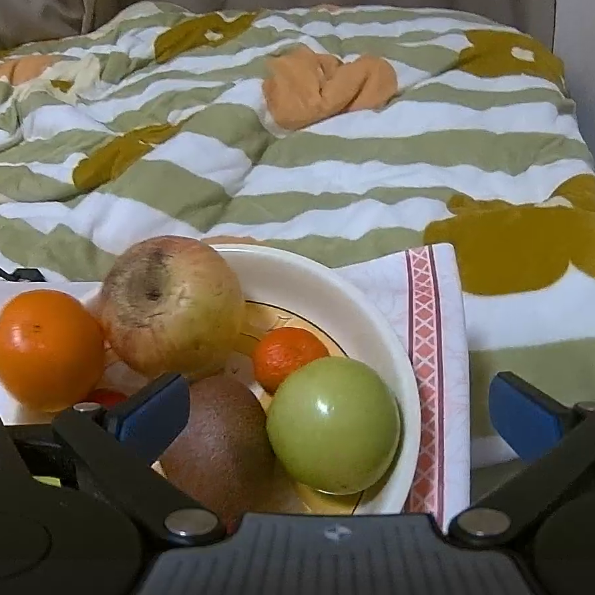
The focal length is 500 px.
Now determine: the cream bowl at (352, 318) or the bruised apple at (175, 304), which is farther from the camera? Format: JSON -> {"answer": "cream bowl"}
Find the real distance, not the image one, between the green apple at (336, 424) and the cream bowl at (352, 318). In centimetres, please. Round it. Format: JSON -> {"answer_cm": 7}
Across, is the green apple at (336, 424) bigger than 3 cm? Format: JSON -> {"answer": true}
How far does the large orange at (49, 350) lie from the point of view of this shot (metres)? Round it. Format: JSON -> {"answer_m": 0.19}
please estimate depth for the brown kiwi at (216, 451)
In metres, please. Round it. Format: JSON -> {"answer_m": 0.18}
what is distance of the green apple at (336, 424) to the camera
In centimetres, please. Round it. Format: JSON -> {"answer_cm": 18}
